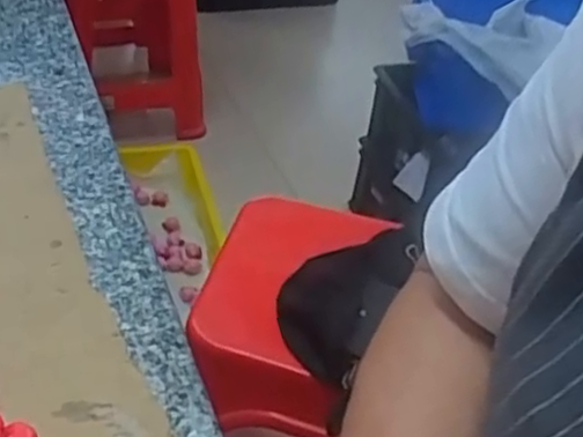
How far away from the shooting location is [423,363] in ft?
1.232

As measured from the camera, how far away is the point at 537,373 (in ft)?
0.897

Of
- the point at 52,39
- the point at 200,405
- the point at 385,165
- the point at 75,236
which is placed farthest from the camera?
the point at 385,165

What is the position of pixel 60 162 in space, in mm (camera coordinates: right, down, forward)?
(-168, -41, 550)

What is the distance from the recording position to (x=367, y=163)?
1796 millimetres

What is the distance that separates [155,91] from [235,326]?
142.1 cm

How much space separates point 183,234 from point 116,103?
49.5 cm

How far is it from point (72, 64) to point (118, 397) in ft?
1.288

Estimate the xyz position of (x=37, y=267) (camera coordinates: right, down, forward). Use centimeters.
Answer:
(-15.0, 3.0, 44.6)

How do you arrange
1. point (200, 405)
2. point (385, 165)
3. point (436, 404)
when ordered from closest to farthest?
point (436, 404) → point (200, 405) → point (385, 165)

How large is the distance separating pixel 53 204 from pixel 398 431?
281mm

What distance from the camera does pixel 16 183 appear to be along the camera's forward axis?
0.517 metres

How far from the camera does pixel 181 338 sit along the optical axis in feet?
1.391

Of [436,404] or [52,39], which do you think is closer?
[436,404]

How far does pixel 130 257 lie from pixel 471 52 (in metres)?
1.079

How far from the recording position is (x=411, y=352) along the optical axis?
386 millimetres

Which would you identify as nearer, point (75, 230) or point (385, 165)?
point (75, 230)

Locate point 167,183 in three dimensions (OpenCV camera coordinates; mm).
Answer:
(-303, -85, 1880)

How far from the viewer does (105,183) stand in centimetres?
53.6

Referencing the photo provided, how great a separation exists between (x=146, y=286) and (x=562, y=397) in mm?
256

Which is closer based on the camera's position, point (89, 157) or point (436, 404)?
point (436, 404)

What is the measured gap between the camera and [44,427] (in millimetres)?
359

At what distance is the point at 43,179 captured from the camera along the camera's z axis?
0.530 m
